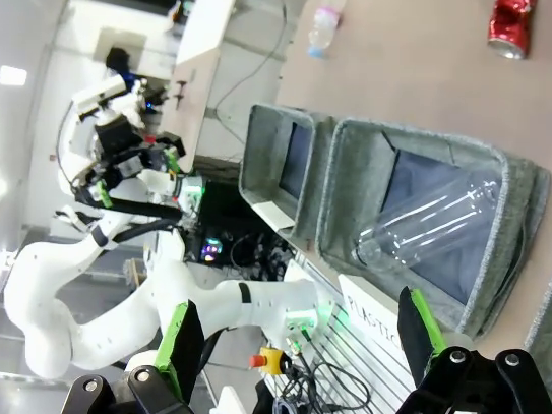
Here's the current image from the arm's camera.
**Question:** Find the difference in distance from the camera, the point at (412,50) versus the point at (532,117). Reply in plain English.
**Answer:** Behind the point at (532,117), at a greater camera distance, sits the point at (412,50), by 19.1 centimetres.

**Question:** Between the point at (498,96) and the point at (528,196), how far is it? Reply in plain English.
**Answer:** A string stretched from the point at (528,196) to the point at (498,96) would measure 15.1 centimetres.

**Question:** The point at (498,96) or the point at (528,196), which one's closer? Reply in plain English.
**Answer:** Comparing the point at (528,196) with the point at (498,96), the nearer to the camera is the point at (528,196).

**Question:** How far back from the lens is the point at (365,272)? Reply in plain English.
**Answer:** The camera sees the point at (365,272) at a depth of 51.0 centimetres.

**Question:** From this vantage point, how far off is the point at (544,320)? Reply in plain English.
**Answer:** From the viewpoint of this photo, the point at (544,320) is 24.5 centimetres away.

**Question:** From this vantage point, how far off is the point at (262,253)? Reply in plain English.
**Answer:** The point at (262,253) is at a depth of 227.9 centimetres.

